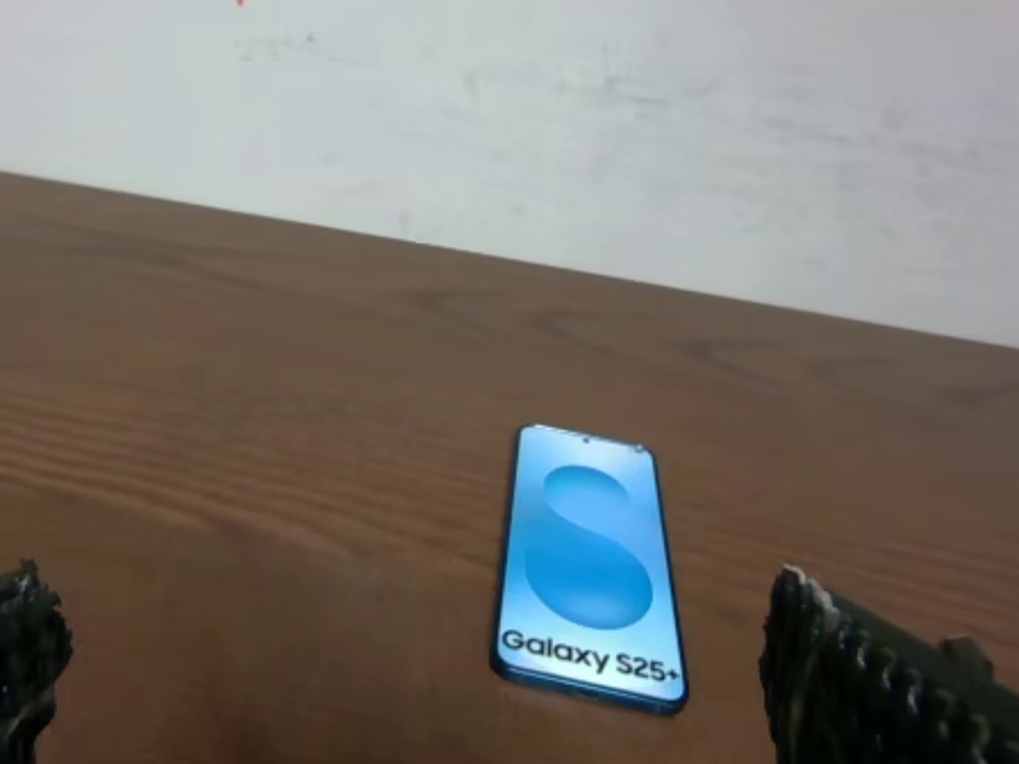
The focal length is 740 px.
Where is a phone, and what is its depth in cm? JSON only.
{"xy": [585, 633], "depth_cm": 29.5}
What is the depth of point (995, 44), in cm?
50.1
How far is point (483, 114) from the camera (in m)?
0.559
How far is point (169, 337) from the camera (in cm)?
44.4
